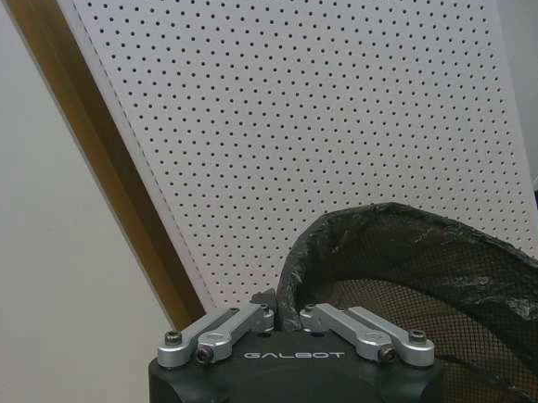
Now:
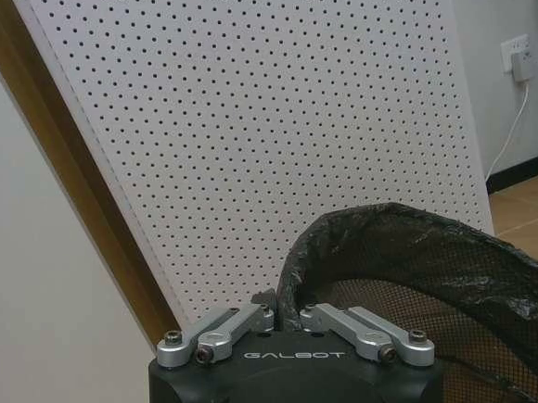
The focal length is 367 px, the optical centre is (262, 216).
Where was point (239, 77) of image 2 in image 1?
[280, 85]
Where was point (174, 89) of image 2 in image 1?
[217, 99]
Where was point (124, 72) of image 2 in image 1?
[169, 84]
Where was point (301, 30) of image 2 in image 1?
[343, 37]
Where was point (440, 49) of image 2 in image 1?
[485, 53]
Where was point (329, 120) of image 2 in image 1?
[371, 127]
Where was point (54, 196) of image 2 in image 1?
[98, 206]
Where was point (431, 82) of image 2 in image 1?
[476, 88]
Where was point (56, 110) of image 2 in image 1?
[99, 122]
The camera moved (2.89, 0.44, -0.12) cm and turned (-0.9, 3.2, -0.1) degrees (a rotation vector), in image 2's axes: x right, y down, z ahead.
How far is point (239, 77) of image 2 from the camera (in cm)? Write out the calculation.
Same point in image 1: (280, 85)
Lens distortion: small
Without the rotation = (280, 85) rotated by (0.9, -3.2, 0.1) degrees = (260, 79)
Disparity in x = 260 - 239 = 21 px
Pixels from centre = 260 - 262 = -2 px
Depth = (focal length * move right - pixels from centre * move ahead) / disparity = (367 * 2.89 - (-2) * (-0.12)) / 21 = (1060.63 - 0.24) / 21 = 1060.39 / 21 = 50.5 cm
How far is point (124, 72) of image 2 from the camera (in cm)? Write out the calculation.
Same point in image 1: (169, 84)
Lens distortion: small
Without the rotation = (169, 84) rotated by (0.9, -3.2, 0.1) degrees = (146, 75)
Disparity in x = 146 - 124 = 22 px
Pixels from centre = 146 - 262 = -116 px
Depth = (focal length * move right - pixels from centre * move ahead) / disparity = (367 * 2.89 - (-116) * (-0.12)) / 22 = (1060.63 - 13.92) / 22 = 1046.71 / 22 = 47.6 cm
